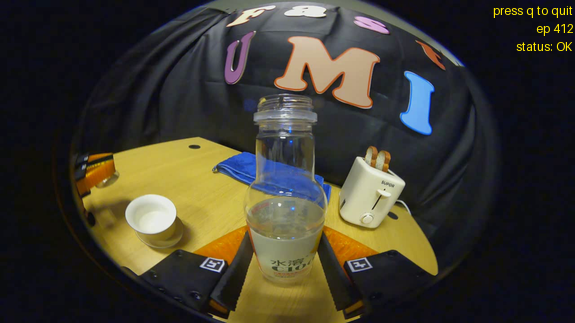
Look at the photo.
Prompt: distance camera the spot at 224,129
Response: 617 millimetres.

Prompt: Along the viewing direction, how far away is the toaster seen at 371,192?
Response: 277 millimetres.

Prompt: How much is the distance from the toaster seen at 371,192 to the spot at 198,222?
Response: 362 millimetres.

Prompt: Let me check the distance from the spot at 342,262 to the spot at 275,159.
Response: 92 millimetres.

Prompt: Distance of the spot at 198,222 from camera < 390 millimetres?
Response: Yes.

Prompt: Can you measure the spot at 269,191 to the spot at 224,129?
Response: 639 millimetres.

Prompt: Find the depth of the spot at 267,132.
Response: 87 millimetres.

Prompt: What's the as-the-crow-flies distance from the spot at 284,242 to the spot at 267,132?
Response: 85 millimetres.

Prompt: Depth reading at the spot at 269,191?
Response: 90 millimetres.

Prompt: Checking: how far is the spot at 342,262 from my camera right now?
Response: 71 millimetres.

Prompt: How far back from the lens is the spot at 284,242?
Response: 85 millimetres.

